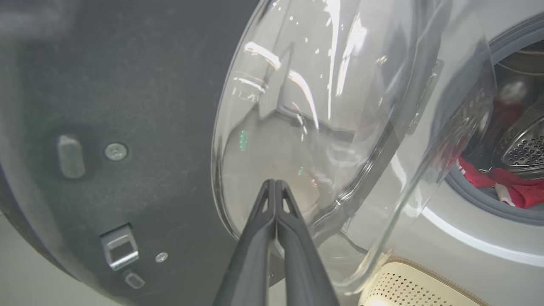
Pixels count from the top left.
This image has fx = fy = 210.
Operator: Estimate, in the real 3D scene, the distance from the surface at (x=488, y=266) to the surface at (x=454, y=279). [cm] Return JSON.
Robot: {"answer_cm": 7.7}
Operator: At what distance from the camera does the surface at (x=491, y=208) appear, in cm? Return JSON.
Robot: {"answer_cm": 35.4}
Operator: I'm checking: the surface at (x=415, y=281) further than 30 cm from the camera? Return JSON.
Robot: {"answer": true}
Operator: How far away from the viewer does the surface at (x=463, y=267) sit, in cm? Return JSON.
Robot: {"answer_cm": 41.0}
Operator: the surface at (x=488, y=266) further than 94 cm from cam
Return JSON.
Robot: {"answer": false}
